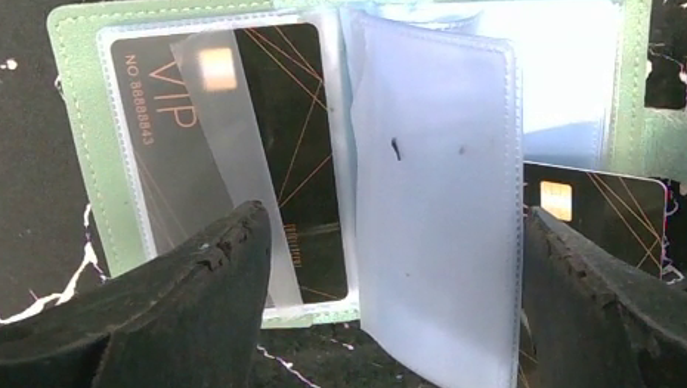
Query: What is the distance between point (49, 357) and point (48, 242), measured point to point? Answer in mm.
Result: 150 mm
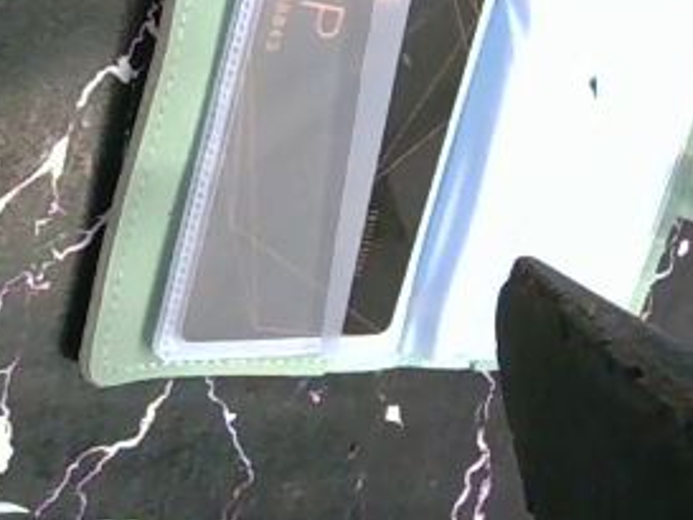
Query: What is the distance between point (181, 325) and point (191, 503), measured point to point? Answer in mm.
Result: 50 mm
